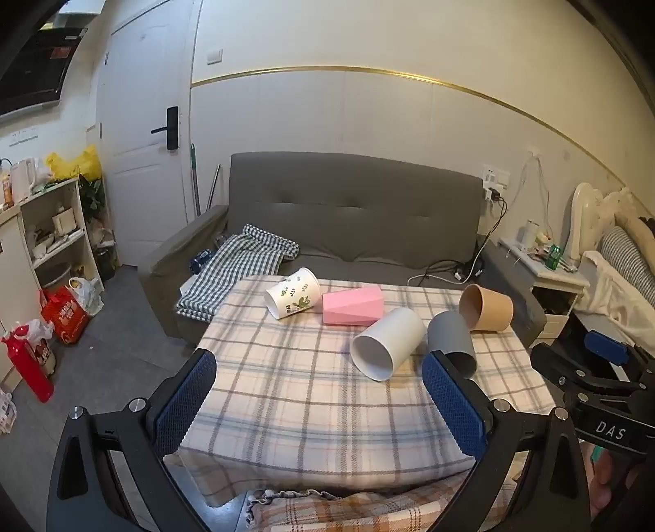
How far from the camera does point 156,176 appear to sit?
1.20m

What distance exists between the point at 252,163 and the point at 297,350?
948mm

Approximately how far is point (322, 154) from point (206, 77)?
78.3 cm

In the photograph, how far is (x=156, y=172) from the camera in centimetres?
118.5

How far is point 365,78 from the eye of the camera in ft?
2.74

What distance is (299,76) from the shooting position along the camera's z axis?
0.86m

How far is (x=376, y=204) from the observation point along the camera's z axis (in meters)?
1.01

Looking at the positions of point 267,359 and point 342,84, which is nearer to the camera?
point 267,359

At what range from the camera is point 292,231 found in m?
1.09

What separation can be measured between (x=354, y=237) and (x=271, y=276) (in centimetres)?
60.5

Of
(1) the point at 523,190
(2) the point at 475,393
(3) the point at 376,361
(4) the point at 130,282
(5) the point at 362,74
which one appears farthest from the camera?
(4) the point at 130,282

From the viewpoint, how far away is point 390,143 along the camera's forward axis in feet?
3.19

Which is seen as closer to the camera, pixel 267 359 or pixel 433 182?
pixel 267 359

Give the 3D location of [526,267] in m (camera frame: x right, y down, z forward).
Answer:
(0.951, -0.060, 0.859)

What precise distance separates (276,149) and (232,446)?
116.2cm

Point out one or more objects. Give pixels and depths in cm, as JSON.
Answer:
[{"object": "grey sofa", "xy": [352, 221], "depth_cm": 104.6}, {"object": "tan paper cup", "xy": [486, 307], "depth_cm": 36.7}, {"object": "white leaf-print cup", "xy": [291, 293], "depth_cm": 40.9}, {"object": "pink faceted cup", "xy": [353, 305], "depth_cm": 39.5}, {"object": "plaid-covered table", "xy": [287, 401], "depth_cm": 28.8}, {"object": "checked cloth", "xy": [242, 266], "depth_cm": 88.8}]

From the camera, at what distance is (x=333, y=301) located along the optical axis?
401mm

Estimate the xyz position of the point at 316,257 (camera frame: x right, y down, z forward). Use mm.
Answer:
(-9, -102, 1097)
